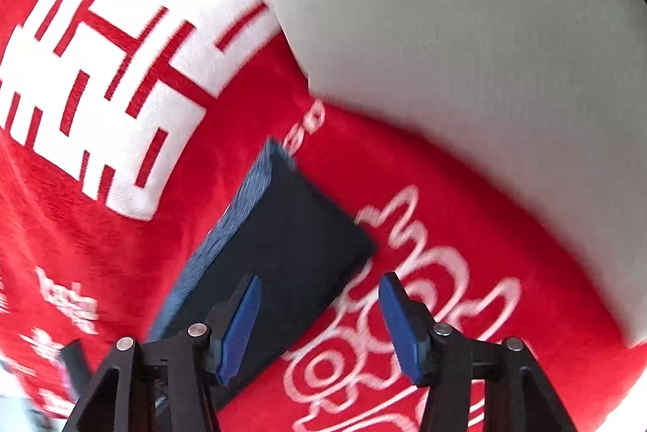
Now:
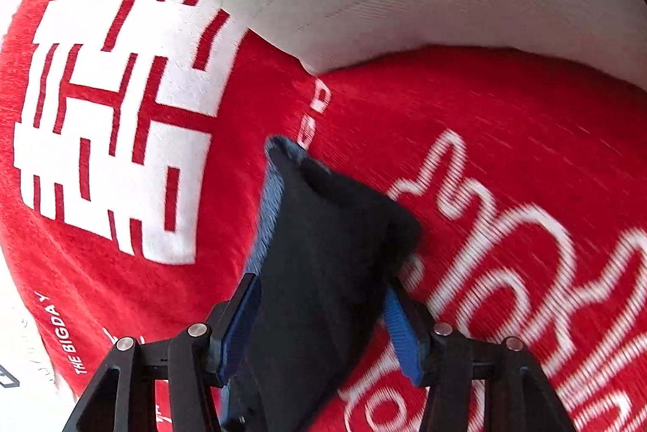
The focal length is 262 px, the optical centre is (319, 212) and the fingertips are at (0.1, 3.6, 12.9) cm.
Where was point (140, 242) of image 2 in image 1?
[107, 190]
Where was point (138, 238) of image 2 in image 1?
[107, 185]
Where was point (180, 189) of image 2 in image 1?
[162, 152]
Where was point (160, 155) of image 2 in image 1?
[154, 115]
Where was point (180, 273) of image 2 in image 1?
[134, 228]
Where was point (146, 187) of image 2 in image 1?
[131, 140]
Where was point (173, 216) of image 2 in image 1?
[147, 174]
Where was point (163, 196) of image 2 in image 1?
[143, 153]
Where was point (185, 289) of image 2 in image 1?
[133, 244]
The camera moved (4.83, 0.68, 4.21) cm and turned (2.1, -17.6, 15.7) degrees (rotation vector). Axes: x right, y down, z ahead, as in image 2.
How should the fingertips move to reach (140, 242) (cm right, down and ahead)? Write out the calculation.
Same point in image 1: (107, 190)
Lens distortion: too large to triangulate
Estimated depth ≈ 27.0 cm
Right of the camera ≈ -22.5 cm
Down from the camera ≈ 3.7 cm
Offset = (right, down, depth) - fingertips = (-22.5, 3.7, 27.0) - (0.1, 3.6, 12.9) = (-22.6, 0.1, 14.1) cm
Between the fingers? no
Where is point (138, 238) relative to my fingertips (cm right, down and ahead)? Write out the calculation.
Same point in image 1: (107, 185)
Lens distortion: too large to triangulate
Estimated depth ≈ 26.8 cm
Right of the camera ≈ -22.6 cm
Down from the camera ≈ 3.2 cm
Offset = (right, down, depth) - fingertips = (-22.6, 3.2, 26.8) - (0.1, 3.6, 12.9) = (-22.7, -0.4, 13.9) cm
Between the fingers? no
